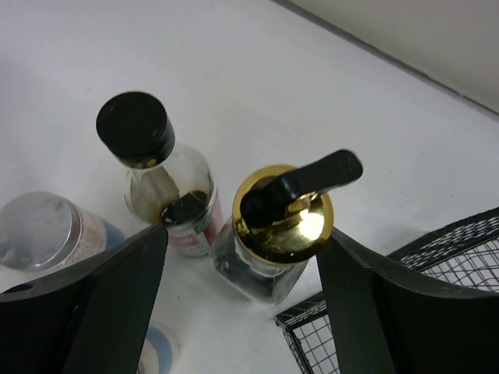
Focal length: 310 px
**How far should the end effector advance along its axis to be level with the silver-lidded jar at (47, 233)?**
3.3 centimetres.

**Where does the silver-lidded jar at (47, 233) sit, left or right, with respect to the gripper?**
Left.

